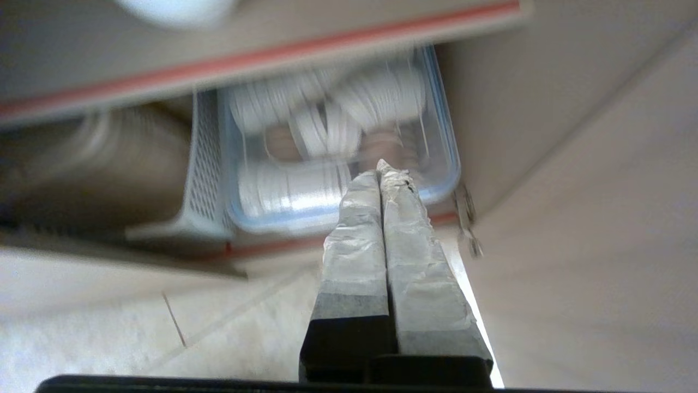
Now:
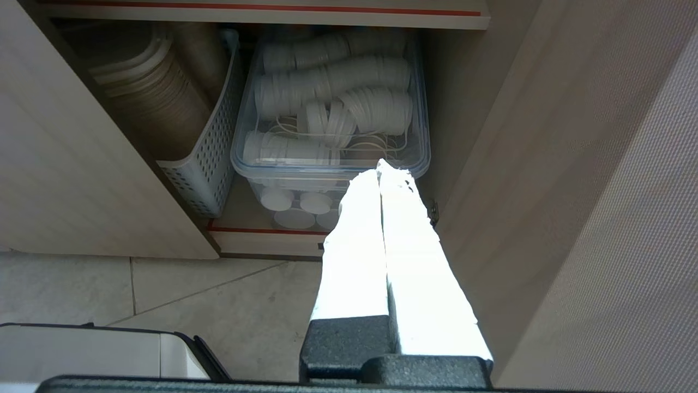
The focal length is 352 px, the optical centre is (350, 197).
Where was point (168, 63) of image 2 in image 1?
[119, 120]
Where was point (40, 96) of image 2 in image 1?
out of view
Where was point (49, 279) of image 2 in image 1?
[94, 325]
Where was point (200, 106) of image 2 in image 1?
[175, 144]
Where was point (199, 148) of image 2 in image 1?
[190, 195]
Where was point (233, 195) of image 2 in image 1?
hidden
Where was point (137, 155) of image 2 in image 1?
[124, 263]
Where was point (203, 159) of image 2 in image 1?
[198, 202]
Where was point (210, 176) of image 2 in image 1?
[213, 211]
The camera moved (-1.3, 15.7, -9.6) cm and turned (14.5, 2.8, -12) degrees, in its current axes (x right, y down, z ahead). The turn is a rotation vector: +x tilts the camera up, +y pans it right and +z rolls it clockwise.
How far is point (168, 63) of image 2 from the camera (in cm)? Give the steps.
Same point in image 1: (119, 120)
Lens distortion: small
Without the rotation = (119, 120) rotated by (-14.5, -2.8, 12) degrees = (115, 161)
Shift in y = 161 − 63 = 98 px
Pixels from centre = 161 − 197 = -36 px
Depth = (focal length × move down − pixels from centre × move ahead) / shift = (352 × 15.7 − (-36) × (-9.6)) / 98 = (5526.4 − 345.6) / 98 = 5180.8 / 98 = 52.9 cm
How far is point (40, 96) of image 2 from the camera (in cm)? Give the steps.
Same point in image 1: out of view, so can't triangulate
Depth ≈ 34.9 cm
